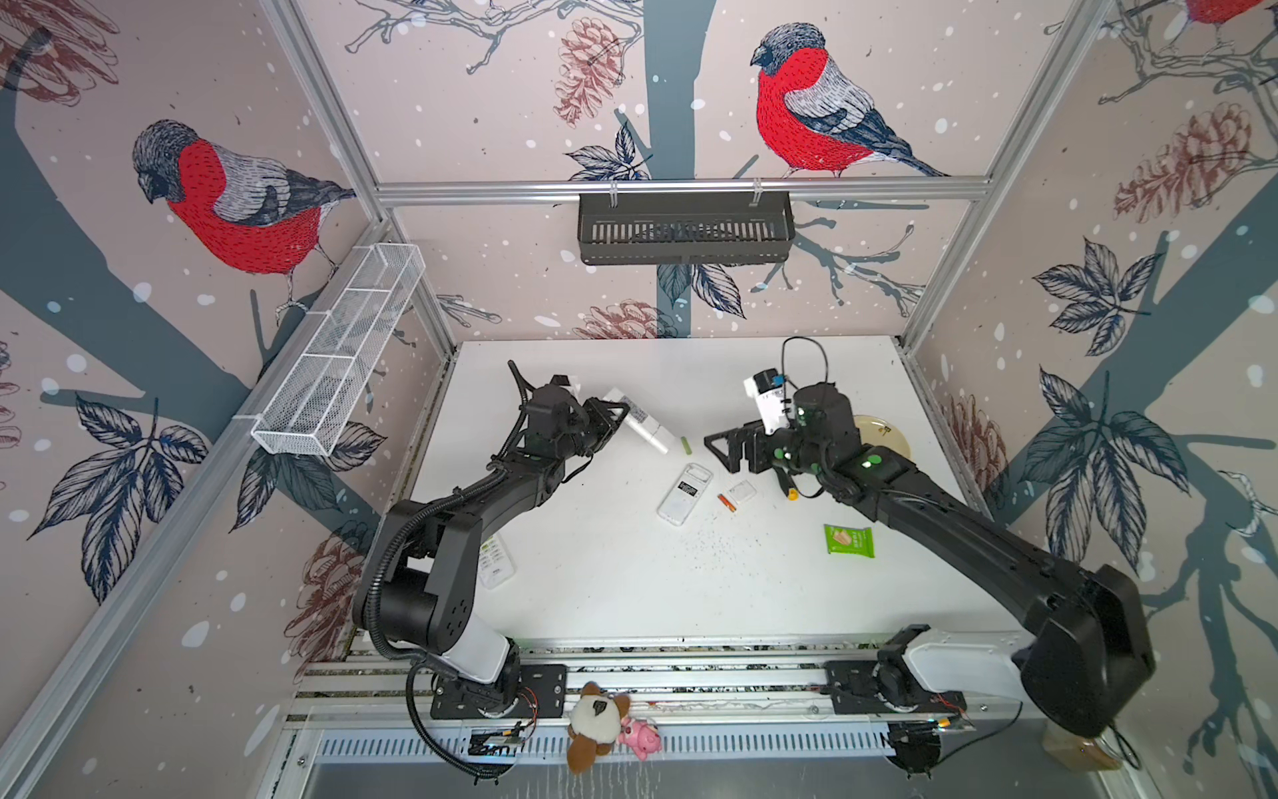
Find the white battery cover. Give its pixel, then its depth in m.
(743, 491), 0.981 m
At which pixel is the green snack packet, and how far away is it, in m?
(839, 540), 0.889 m
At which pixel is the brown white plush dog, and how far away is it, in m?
(596, 717), 0.691 m
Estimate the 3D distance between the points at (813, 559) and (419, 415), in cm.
92.3
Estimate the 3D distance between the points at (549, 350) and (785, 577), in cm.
77.6
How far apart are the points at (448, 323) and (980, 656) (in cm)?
120.2
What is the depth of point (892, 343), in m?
1.238
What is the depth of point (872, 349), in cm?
120.5
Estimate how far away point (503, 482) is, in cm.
60.2
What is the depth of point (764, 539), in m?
0.903
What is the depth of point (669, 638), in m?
0.807
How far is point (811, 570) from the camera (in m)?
0.884
